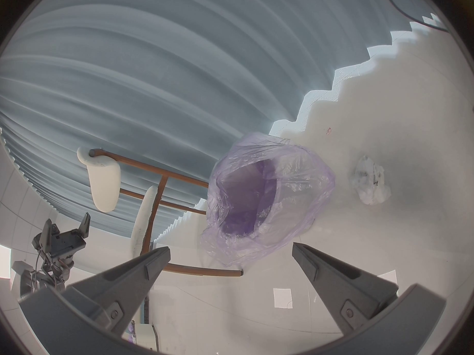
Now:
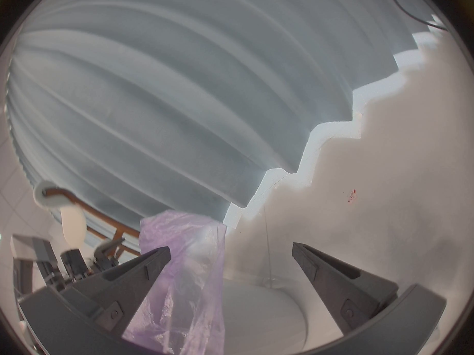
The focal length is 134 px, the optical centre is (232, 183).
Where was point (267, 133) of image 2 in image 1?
[279, 96]
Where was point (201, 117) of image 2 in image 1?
[233, 83]
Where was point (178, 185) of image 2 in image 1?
[210, 135]
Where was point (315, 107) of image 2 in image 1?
[308, 80]
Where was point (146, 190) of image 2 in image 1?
[185, 141]
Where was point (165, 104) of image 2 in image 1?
[206, 73]
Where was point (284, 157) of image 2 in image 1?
[289, 111]
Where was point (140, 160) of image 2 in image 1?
[178, 118]
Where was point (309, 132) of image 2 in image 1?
[304, 95]
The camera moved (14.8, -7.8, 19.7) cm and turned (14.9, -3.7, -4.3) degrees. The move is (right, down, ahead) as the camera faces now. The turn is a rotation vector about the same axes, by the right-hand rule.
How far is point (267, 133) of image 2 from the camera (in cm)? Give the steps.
Match in image 1: (279, 96)
Lens distortion: too large to triangulate
Estimated depth ≈ 30.2 cm
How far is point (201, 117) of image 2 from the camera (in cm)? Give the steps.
Match in image 1: (233, 83)
Lens distortion: too large to triangulate
Estimated depth ≈ 34.5 cm
